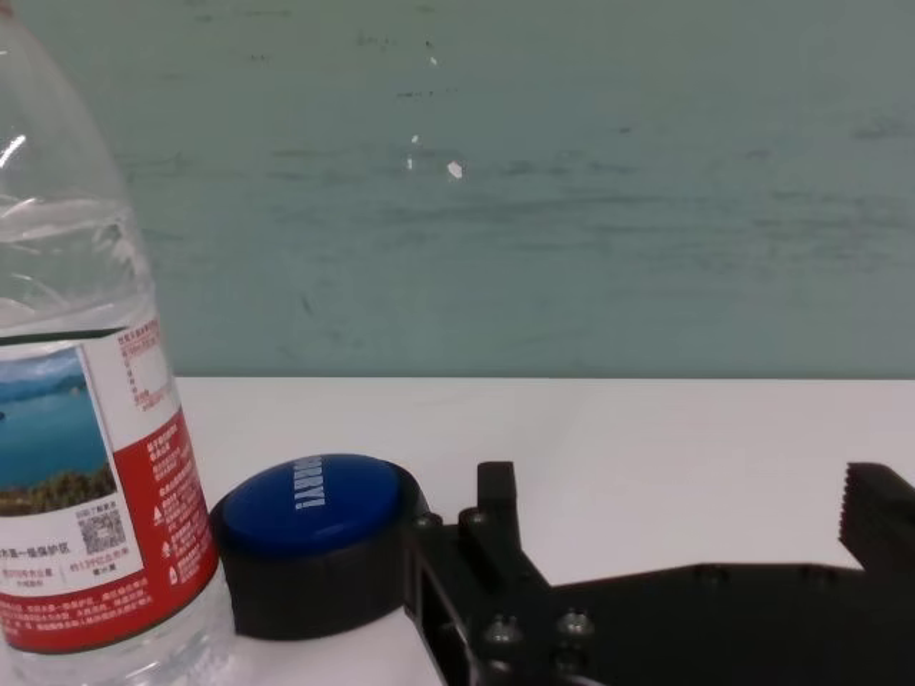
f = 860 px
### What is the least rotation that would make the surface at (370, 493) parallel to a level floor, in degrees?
13°

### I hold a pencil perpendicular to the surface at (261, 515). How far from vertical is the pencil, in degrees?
13°

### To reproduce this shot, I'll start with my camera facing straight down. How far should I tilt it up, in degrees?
72°

